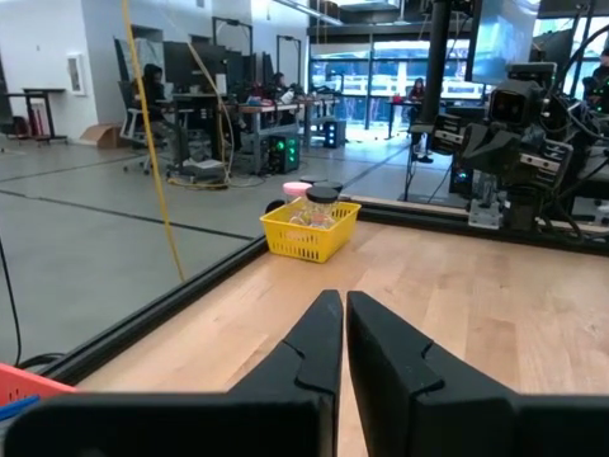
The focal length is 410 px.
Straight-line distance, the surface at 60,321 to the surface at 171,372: 1.91 metres.
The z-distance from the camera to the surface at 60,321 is 1.94 metres.
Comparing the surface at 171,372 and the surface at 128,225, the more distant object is the surface at 128,225.
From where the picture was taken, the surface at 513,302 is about 0.50 metres away.
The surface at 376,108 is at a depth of 5.48 metres.
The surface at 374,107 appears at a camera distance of 5.48 metres.
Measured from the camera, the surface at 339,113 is 5.58 metres away.
